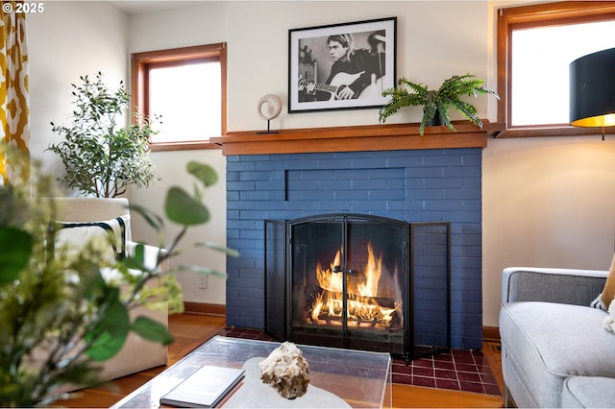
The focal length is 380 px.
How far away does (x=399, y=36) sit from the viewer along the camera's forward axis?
97.9 inches

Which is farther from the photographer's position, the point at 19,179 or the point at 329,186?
the point at 329,186

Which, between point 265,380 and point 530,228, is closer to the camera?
point 265,380

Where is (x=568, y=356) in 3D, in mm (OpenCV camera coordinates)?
(744, 434, 1086)

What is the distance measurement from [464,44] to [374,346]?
195cm

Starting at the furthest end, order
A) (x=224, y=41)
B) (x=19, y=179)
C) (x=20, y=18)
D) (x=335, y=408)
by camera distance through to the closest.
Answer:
1. (x=224, y=41)
2. (x=20, y=18)
3. (x=335, y=408)
4. (x=19, y=179)

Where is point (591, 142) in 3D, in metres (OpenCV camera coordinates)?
(1.77, -0.39, 2.38)

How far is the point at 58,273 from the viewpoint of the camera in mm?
321

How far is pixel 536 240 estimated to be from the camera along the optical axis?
2471 millimetres

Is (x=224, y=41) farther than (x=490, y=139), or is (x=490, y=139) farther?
(x=224, y=41)

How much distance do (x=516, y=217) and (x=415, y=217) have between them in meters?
0.70

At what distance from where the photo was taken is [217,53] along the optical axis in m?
3.10

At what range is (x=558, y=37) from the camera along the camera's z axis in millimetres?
2490

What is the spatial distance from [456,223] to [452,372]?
0.85 metres

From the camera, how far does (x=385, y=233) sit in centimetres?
231

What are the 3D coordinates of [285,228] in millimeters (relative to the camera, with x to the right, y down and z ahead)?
(-141, 153, 2477)

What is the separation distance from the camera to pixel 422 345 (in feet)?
7.85

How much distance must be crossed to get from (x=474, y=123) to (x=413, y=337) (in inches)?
51.6

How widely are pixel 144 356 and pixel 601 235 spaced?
110 inches

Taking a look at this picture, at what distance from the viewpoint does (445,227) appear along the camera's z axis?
2.37 meters

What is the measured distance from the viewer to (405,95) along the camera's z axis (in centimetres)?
232

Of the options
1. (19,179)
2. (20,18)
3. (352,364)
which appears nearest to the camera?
(19,179)

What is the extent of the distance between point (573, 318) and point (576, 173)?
1.44 meters
